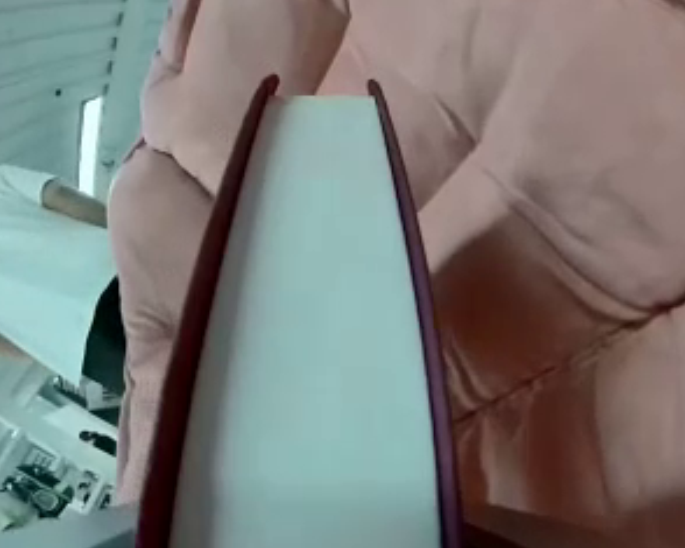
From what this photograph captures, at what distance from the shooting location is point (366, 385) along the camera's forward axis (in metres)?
0.077

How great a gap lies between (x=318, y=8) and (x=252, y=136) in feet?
0.739

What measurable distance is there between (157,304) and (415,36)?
0.368 m

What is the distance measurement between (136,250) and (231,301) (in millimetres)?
383

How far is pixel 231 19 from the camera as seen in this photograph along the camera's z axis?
293 millimetres

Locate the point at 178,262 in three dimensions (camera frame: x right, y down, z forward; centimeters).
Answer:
(-18.8, -1.7, 38.0)

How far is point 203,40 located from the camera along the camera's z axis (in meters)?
0.321

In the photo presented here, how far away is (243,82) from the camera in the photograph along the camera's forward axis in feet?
1.045

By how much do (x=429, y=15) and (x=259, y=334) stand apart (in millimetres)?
246

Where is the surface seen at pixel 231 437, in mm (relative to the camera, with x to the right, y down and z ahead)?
(-24, 35, 68)

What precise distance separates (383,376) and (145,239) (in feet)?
1.334

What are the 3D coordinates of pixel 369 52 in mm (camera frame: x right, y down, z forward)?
(24, -181, 269)

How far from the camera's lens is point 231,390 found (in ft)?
0.241

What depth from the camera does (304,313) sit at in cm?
8.6

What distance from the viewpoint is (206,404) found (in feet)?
0.232

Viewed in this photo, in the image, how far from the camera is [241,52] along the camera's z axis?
0.305m

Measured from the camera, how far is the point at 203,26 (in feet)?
1.032
